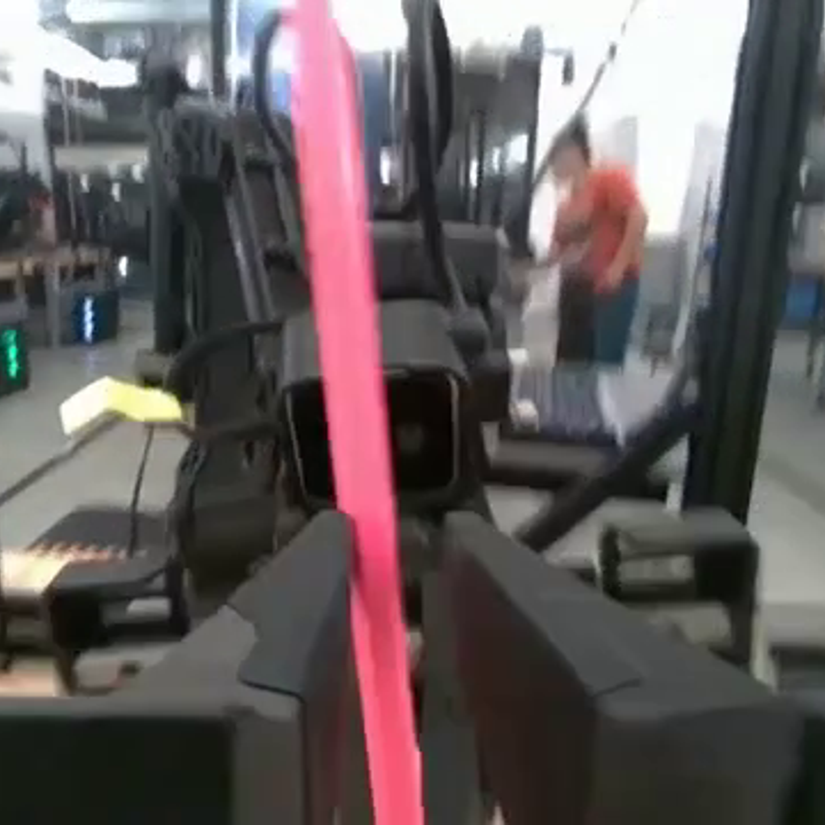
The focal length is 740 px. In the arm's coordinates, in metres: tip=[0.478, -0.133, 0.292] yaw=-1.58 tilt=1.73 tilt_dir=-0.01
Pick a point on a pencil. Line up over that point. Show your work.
Pencil: at (340, 321)
Spot straight below the gripper: (391, 769)
Gap right in the picture: about -0.010 m
Gap up in the picture: about 0.002 m
Picture right, in the arm's axes = (cos(yaw), sin(yaw)) = (cos(-1.58), sin(-1.58)) = (-0.009, -1.000)
Picture up, in the arm's axes = (-sin(yaw), cos(yaw)) = (1.000, -0.009)
Move = gap right * picture right + gap up * picture up = -0.010 * (-0.009, -1.000) + 0.002 * (1.000, -0.009) = (0.002, 0.010) m
New position = tip + move = (0.478, -0.133) + (0.002, 0.010) = (0.480, -0.123) m
Distance to move = sqrt(0.002^2 + 0.010^2) = 0.010 m
Lined up already (within 0.02 m)? 0.010 < 0.02, so yes
